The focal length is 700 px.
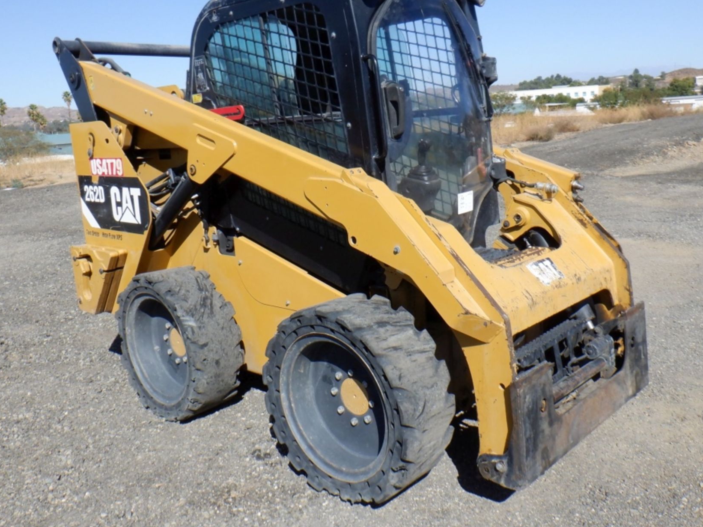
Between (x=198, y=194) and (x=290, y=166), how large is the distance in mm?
977

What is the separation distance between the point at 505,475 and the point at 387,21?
2.09 metres

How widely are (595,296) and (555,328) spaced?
472mm

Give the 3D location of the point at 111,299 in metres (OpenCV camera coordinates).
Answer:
(-1.57, 0.24, 4.63)

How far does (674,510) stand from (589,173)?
12.1 m

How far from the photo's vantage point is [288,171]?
3197 mm

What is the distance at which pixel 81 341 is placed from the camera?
18.1 ft

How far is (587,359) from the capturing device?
140 inches

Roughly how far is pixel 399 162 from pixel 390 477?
4.70 ft

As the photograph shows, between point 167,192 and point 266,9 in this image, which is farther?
point 167,192

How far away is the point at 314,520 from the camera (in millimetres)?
3052

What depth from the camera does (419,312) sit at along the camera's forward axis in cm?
322

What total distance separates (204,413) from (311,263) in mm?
1198

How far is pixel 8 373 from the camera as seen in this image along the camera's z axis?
194 inches

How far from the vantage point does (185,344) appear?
376 centimetres

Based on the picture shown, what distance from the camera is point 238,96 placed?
12.6 ft

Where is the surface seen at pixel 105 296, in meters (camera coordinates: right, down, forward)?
(-1.59, 0.21, 4.58)

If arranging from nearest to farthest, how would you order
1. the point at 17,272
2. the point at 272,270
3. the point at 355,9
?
the point at 355,9 → the point at 272,270 → the point at 17,272

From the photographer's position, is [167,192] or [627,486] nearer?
[627,486]

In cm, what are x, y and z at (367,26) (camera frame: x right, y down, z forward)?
(7, -107, 316)

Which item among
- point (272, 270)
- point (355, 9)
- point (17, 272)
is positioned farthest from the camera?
point (17, 272)

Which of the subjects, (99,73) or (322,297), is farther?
(99,73)

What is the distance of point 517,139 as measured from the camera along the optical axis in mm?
23343
